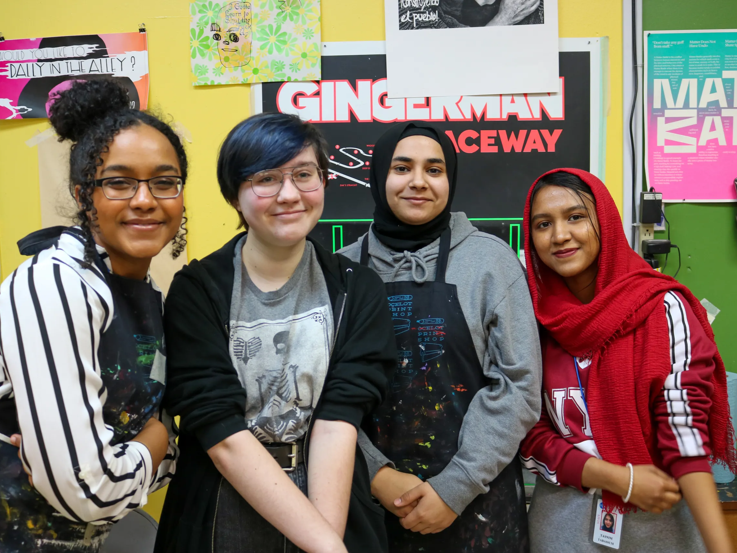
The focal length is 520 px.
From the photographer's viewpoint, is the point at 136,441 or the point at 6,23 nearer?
the point at 136,441

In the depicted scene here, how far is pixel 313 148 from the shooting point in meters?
1.09

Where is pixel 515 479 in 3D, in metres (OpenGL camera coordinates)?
(0.37, -0.51, -1.31)

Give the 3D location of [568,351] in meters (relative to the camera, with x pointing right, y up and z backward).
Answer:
(0.51, -0.19, -1.35)

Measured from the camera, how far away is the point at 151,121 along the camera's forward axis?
0.99m

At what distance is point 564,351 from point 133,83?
1.91m

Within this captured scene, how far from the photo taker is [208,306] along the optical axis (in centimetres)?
102

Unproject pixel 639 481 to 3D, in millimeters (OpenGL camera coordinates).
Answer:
(614, -464, -1198)

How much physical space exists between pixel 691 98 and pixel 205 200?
6.51 ft

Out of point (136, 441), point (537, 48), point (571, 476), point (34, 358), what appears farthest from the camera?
point (537, 48)

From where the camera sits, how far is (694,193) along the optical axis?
2.10 metres

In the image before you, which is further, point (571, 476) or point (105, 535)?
point (571, 476)

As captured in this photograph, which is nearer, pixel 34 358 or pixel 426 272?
pixel 34 358

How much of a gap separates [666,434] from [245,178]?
1098 mm

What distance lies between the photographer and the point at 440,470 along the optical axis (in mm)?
1262

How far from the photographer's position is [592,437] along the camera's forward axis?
1.28 meters

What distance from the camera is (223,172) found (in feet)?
3.54

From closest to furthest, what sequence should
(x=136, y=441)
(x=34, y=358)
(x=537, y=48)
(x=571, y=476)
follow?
(x=34, y=358)
(x=136, y=441)
(x=571, y=476)
(x=537, y=48)

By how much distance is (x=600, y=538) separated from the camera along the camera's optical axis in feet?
4.04

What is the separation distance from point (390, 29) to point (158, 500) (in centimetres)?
214

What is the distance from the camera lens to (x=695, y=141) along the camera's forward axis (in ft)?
6.85

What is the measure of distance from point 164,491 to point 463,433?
1469 millimetres

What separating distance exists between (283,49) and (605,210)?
1.41m
